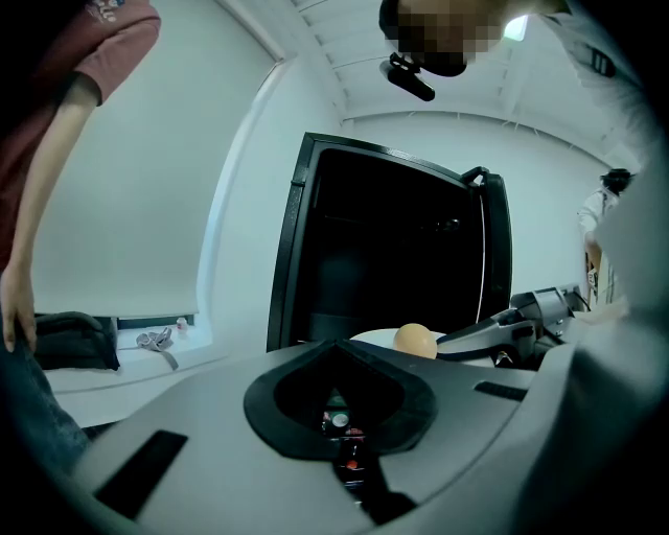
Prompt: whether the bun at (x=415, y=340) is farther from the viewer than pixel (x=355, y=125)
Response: nope

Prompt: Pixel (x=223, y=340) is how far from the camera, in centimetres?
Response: 65.8 centimetres

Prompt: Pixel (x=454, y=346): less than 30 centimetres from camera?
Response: yep

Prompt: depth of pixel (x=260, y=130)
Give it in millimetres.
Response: 686 millimetres

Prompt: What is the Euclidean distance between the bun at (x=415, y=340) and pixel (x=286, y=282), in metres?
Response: 0.169 metres

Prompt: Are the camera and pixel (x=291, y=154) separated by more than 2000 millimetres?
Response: nope

